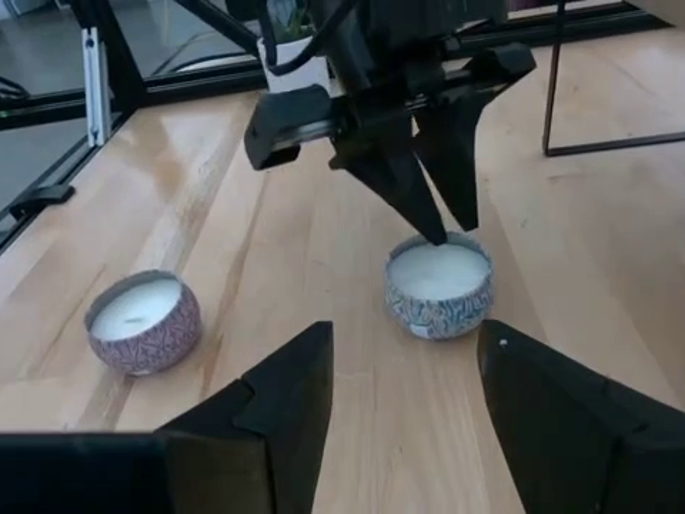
Question: What's the distance from my viewpoint to pixel (410, 43)? In cm, please. Round it. Use a full sentence.
Answer: The distance from the camera to pixel (410, 43) comes out to 23 centimetres.

Question: In terms of distance from the camera, does pixel (597, 197) exceed pixel (217, 360)?
Answer: Yes

Question: I'm wondering how far pixel (384, 359) is from pixel (410, 43). In cm, please. Round it. Use a full sentence.
Answer: Between pixel (410, 43) and pixel (384, 359), the distance is 16 centimetres.

